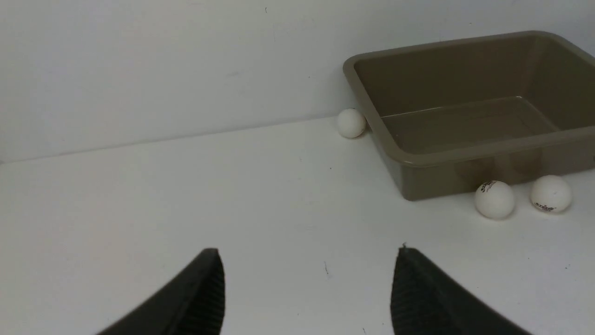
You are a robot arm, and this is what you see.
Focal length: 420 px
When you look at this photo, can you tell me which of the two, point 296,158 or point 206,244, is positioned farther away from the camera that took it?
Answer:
point 296,158
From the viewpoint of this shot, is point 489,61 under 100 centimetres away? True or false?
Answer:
True
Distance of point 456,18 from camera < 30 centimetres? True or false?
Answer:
False
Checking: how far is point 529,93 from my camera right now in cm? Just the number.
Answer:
62.0
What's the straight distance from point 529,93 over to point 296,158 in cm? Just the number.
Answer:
35.9
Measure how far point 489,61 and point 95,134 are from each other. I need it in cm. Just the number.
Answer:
54.8
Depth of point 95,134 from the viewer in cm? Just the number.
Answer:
56.8
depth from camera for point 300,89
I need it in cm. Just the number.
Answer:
57.9
